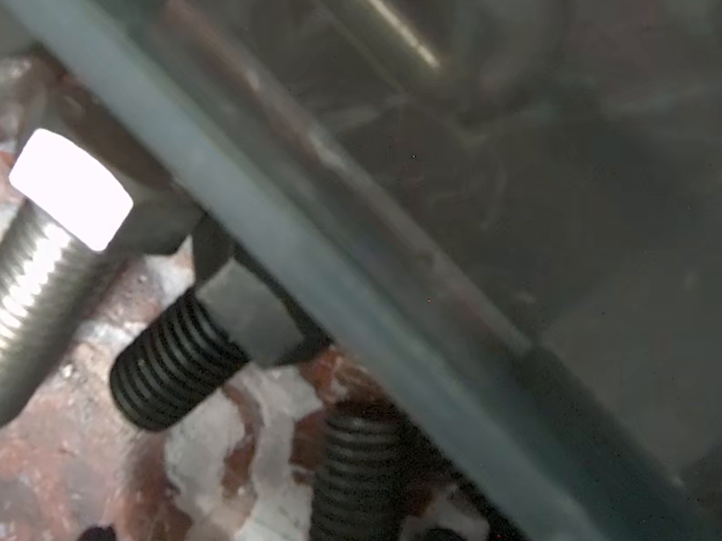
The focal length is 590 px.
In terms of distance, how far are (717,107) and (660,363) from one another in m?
0.04

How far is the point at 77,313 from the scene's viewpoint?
0.08m

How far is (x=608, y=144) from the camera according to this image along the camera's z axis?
9.2cm

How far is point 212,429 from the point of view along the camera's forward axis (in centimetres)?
10.0

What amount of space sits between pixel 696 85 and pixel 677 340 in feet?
0.12

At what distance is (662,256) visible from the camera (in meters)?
0.10

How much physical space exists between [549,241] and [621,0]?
33 millimetres

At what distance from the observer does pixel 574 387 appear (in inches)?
3.93

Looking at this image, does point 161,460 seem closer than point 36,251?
No

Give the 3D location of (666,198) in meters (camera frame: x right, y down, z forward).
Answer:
(0.043, -0.010, 0.094)

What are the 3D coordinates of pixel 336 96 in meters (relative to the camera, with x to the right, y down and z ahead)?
(-0.004, -0.024, 0.086)

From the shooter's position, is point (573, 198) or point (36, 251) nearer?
point (36, 251)

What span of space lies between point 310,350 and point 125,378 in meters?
0.03

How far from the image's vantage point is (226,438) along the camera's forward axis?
0.329 ft

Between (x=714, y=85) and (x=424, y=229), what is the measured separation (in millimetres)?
44

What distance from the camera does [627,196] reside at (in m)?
0.09

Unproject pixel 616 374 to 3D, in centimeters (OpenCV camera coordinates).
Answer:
(3.8, 1.4, 10.0)

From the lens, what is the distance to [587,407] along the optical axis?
100 millimetres

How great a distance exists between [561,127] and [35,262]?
0.248 feet

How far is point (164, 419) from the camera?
0.280 feet
